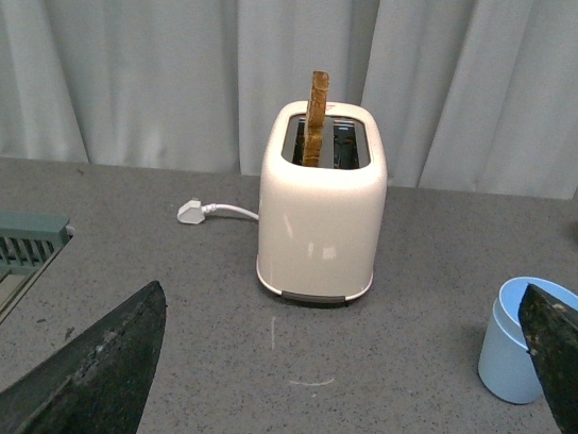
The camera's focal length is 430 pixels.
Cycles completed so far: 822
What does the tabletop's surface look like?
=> It is dark grey with fine speckles and a few pale scuff marks.
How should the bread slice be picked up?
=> Pinch its exposed top end and lift straight up.
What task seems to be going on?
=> The robot seems to be putting bread into a toaster or taking it out.
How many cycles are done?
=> 822 cycles
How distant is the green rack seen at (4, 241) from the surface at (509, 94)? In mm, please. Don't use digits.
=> seven hundred fifty-eight millimetres
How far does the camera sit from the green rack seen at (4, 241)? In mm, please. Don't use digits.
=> five hundred ninety-six millimetres
